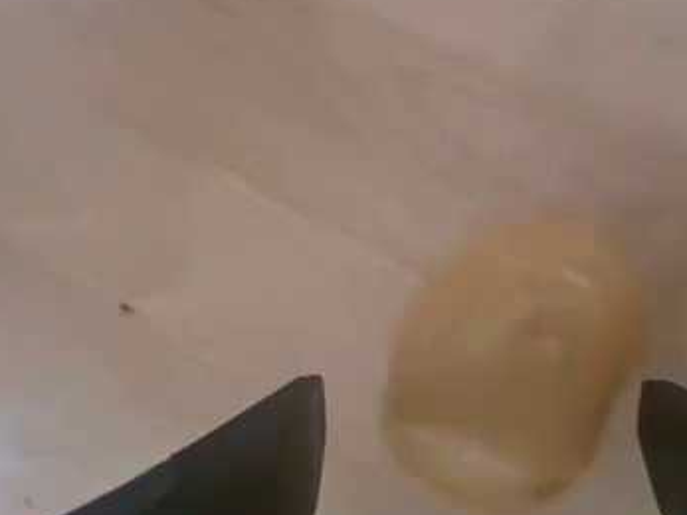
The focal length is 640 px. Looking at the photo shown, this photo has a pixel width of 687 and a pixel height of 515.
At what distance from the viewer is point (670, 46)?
4.67 inches

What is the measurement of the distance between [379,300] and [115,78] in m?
0.092

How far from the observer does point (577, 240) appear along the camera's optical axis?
128mm

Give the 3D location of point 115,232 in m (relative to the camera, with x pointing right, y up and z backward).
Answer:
(-0.060, 0.006, -0.184)

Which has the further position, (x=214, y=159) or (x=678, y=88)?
(x=214, y=159)

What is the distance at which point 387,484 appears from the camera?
153mm

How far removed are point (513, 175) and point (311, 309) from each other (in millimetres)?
59

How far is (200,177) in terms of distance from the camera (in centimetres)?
17.0

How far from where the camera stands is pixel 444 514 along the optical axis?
0.483 feet

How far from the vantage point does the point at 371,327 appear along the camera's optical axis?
0.499 feet

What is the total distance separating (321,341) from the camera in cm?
15.8

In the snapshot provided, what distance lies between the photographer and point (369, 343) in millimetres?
153

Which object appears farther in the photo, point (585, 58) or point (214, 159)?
point (214, 159)

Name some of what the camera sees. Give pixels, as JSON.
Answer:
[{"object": "fruit", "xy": [509, 367]}]

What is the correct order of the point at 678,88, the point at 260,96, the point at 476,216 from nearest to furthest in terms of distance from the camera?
1. the point at 678,88
2. the point at 476,216
3. the point at 260,96

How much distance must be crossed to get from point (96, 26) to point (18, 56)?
0.094 ft

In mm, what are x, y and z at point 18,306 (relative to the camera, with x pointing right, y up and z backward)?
(-94, -15, -203)
